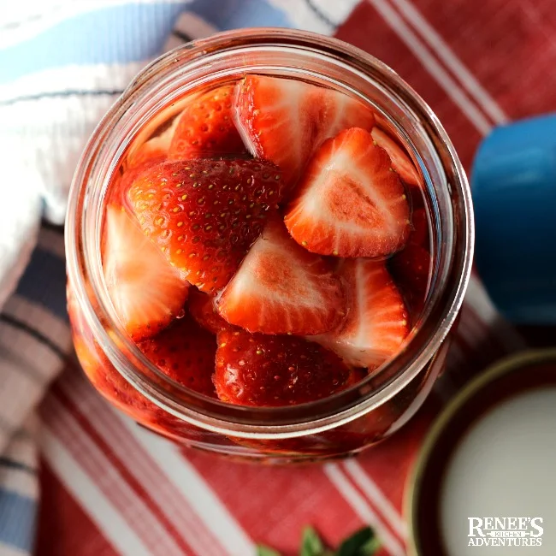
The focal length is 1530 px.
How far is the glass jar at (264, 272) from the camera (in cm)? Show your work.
Opposite edges: (267, 29), (267, 458)
Physical span ~ 8.7 cm
Apparent span = 458 - 29 = 429 px
Distance from the camera = focal length * physical span / apparent span = 1530 * 8.7 / 429 = 31.0 cm
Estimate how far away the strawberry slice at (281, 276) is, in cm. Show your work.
Opposite edges: (245, 257), (339, 325)
Physical span ~ 2.3 cm
Apparent span = sqrt((339 - 245)**2 + (325 - 257)**2) = 116 px
Distance from the camera = focal length * physical span / apparent span = 1530 * 2.3 / 116 = 30.3 cm
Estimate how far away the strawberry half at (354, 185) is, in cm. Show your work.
Opposite edges: (349, 128), (348, 258)
Physical span ~ 2.6 cm
Apparent span = sqrt((349 - 348)**2 + (258 - 128)**2) = 130 px
Distance from the camera = focal length * physical span / apparent span = 1530 * 2.6 / 130 = 30.6 cm
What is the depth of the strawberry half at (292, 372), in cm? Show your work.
Opposite edges: (214, 361), (353, 380)
Physical span ~ 2.8 cm
Apparent span = sqrt((353 - 214)**2 + (380 - 361)**2) = 140 px
Distance from the camera = focal length * physical span / apparent span = 1530 * 2.8 / 140 = 30.6 cm
